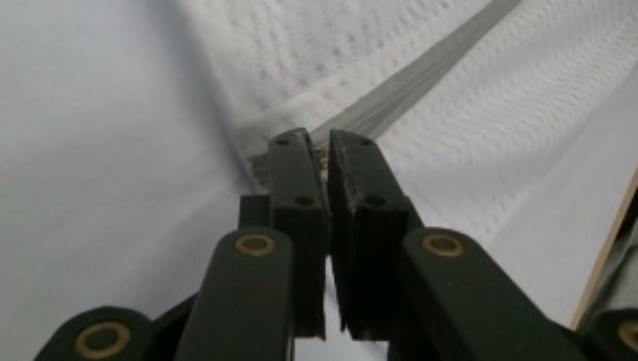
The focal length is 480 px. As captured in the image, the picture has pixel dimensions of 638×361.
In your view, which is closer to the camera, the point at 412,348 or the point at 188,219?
the point at 412,348

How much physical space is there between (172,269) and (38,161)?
3.9 cm

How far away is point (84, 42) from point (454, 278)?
9.4 cm

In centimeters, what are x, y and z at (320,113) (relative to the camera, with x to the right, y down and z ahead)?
(0.0, -2.0, 14.5)

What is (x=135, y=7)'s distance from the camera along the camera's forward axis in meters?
0.11

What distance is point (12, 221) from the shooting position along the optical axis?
0.305 feet

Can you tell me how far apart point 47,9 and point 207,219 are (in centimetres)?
6.2

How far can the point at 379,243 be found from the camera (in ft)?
0.27

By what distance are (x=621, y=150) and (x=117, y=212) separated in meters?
0.28

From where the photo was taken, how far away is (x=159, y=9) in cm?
11.7

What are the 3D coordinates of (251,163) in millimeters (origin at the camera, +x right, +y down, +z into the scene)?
(-17, -4, 118)

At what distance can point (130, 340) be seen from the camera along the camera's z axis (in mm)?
55

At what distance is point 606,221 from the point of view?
0.26 m

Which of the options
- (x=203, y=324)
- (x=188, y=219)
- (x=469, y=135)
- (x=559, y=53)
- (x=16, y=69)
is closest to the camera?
(x=203, y=324)

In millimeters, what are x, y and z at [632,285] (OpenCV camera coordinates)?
(217, 73, 358)

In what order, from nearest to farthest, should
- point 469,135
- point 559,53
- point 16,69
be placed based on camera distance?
point 16,69
point 469,135
point 559,53

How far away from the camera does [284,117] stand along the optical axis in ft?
0.44

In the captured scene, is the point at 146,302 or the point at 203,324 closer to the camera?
the point at 203,324

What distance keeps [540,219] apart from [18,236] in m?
0.21

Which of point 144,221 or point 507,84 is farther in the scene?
point 507,84

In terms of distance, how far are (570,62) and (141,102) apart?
0.21 meters

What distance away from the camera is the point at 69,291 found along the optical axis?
0.323ft

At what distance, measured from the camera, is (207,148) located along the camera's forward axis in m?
0.12
